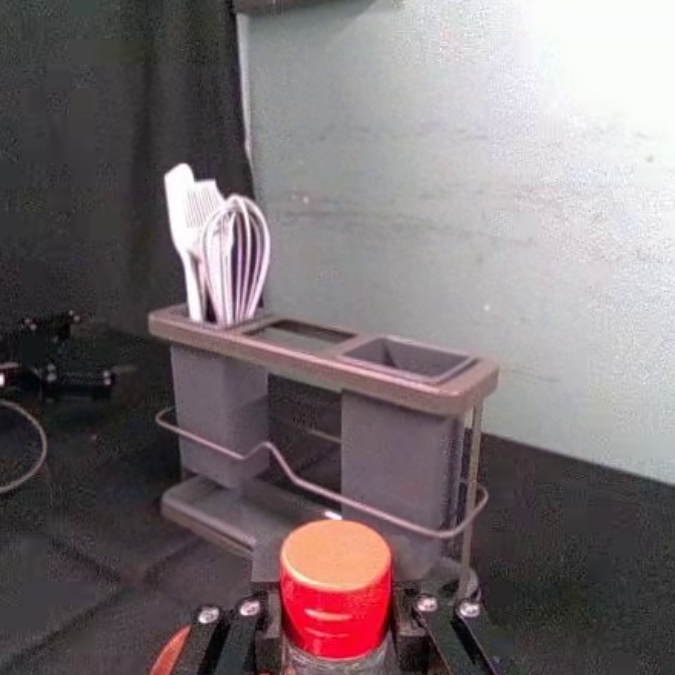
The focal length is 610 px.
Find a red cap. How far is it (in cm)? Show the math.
Position in the image: (335, 588)
Endpoints: (336, 520), (336, 660)
Size in the image = 660 - 520 = 140 px
Actual size ~ 2.9 cm
Distance = focal length * actual size / size in the image = 610 * 2.9 / 140 = 12.6 cm
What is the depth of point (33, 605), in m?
0.384
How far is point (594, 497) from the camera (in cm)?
48.9
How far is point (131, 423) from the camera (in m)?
0.632
